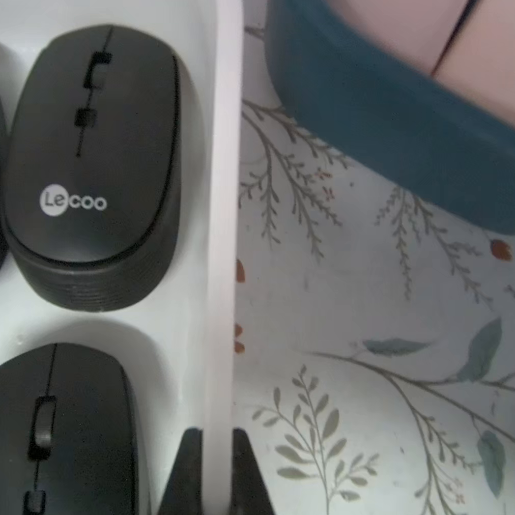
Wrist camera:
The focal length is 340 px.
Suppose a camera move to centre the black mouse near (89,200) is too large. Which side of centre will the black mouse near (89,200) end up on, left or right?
right
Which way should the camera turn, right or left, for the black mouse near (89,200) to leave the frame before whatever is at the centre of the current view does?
right
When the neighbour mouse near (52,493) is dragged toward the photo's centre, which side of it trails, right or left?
left
